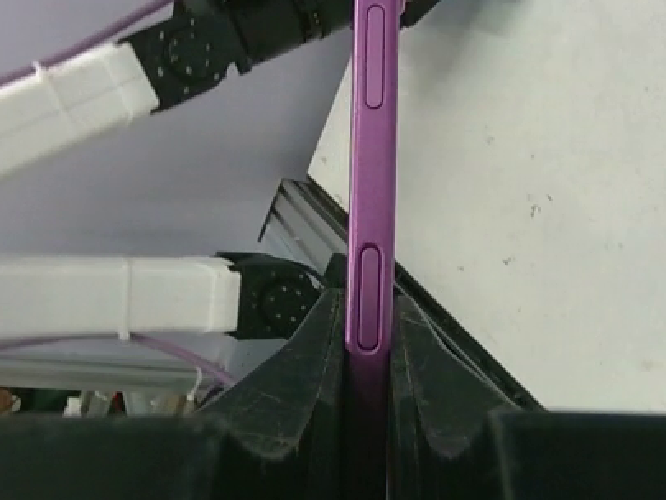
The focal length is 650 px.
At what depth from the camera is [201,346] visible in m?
0.849

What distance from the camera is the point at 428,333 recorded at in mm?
114

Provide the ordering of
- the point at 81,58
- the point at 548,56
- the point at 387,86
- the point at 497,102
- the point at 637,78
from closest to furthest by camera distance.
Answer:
the point at 387,86
the point at 637,78
the point at 81,58
the point at 548,56
the point at 497,102

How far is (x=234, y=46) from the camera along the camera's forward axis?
47.5 centimetres

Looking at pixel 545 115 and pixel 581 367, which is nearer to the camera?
pixel 581 367

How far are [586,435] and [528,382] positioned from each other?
431mm

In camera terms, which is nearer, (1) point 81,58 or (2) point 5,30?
(1) point 81,58

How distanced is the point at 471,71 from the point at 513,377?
26.4 cm

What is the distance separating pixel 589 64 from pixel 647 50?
4.5 cm

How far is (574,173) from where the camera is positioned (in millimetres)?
431

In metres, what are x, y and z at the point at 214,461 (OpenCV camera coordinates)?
(-0.006, 0.012, 0.036)

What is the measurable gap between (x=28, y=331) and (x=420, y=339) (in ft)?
1.357

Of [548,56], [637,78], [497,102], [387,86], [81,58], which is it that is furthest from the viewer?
[497,102]

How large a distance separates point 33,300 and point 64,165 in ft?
1.044

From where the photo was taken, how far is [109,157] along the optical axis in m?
0.747

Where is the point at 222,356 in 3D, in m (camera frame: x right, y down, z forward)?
(-0.142, 0.138, 0.862)

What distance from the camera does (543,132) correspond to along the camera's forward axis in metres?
0.464

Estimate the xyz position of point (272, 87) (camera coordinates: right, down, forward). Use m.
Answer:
(-0.072, -0.195, 0.780)

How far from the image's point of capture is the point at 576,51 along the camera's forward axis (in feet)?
1.465

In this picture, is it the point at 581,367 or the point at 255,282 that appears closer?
the point at 581,367

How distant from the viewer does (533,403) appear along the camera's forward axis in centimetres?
43.5

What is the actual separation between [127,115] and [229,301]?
0.157m

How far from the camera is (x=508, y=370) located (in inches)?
17.99
